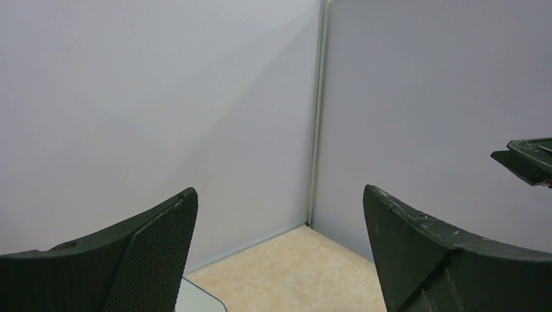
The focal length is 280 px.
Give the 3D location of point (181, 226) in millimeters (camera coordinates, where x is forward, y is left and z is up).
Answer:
(123, 43, -31)

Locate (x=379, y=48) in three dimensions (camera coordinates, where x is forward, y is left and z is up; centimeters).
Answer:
(94.4, -33.5, 36.4)

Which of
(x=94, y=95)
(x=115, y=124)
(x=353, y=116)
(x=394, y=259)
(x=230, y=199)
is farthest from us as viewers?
(x=353, y=116)

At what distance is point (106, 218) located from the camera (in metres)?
0.744

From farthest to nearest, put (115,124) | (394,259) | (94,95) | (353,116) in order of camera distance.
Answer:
(353,116), (115,124), (94,95), (394,259)

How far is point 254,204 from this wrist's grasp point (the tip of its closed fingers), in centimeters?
95.0

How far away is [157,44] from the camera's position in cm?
72.9

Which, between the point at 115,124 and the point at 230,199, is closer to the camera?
the point at 115,124

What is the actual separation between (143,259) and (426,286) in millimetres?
88

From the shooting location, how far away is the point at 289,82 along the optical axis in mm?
1059

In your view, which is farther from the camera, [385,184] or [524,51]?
[385,184]

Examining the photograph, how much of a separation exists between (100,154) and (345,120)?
81.9 cm

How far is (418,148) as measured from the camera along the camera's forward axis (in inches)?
35.27

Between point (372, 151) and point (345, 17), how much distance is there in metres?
0.498

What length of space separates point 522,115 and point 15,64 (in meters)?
1.150

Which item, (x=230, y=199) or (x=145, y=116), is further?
(x=230, y=199)

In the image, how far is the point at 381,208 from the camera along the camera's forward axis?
0.121m

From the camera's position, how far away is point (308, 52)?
1.083 metres

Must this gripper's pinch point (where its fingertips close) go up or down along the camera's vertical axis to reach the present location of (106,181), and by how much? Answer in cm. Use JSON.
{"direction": "down", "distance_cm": 4.6}

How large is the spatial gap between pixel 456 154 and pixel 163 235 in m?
0.905

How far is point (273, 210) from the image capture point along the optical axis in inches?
45.55

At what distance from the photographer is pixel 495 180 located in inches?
29.65

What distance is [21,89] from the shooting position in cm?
58.0

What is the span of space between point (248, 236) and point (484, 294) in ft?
3.556

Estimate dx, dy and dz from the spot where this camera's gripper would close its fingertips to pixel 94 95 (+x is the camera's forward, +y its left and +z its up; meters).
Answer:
(0.517, 0.445, 0.165)

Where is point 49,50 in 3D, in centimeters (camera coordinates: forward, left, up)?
(59.4, 49.5, 22.6)

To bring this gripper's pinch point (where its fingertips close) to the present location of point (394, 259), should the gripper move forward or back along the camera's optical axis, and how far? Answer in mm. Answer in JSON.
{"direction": "back", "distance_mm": 43}
